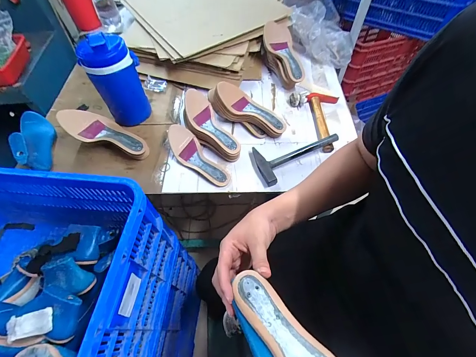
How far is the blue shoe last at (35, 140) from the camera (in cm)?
70.7
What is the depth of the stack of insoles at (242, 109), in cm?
73.6
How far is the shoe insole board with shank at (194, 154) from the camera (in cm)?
67.5
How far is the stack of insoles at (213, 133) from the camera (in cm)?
69.9
